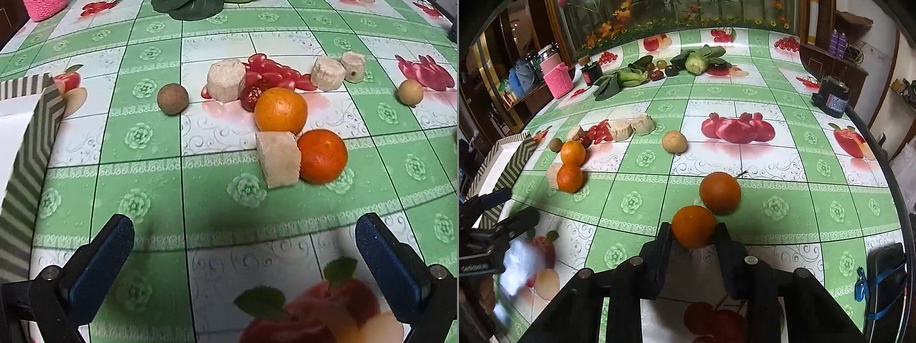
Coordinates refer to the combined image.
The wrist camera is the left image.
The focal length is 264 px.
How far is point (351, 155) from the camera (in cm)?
16.9
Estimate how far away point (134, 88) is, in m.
0.201
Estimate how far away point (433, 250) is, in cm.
12.5
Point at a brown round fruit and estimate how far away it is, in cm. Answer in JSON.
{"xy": [172, 99], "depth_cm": 17.3}
